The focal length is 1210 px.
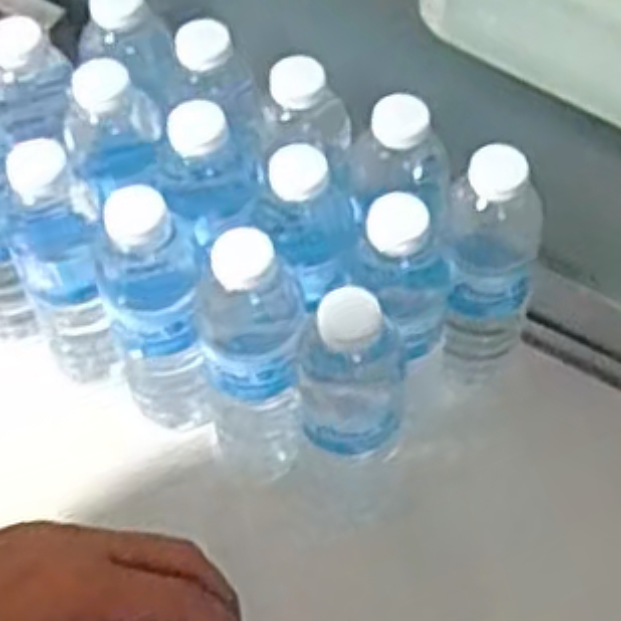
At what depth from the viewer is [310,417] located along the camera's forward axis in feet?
2.097

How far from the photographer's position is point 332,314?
582 millimetres

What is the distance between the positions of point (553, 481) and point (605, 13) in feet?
1.015

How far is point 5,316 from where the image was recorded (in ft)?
2.537

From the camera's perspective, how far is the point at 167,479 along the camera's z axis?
760 millimetres

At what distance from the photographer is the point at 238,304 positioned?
0.659 metres

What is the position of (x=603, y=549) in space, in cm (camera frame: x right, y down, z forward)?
(17.8, 14.5, 73.6)

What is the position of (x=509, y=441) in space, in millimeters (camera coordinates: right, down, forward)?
(125, 82, 762)

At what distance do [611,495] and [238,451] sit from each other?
23.3 centimetres

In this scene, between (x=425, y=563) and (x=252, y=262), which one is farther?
(x=425, y=563)

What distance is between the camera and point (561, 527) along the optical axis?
2.437 feet

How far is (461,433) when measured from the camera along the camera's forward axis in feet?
2.486

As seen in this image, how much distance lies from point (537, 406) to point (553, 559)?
0.322 feet

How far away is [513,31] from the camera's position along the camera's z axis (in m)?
0.624

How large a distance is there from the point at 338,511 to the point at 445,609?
0.280ft

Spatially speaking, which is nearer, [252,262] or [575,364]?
[252,262]

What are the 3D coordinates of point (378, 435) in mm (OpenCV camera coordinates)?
(36, 65, 637)

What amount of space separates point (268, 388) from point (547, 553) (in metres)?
0.209

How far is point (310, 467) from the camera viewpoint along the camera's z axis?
2.471ft

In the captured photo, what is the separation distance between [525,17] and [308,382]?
22.0 centimetres
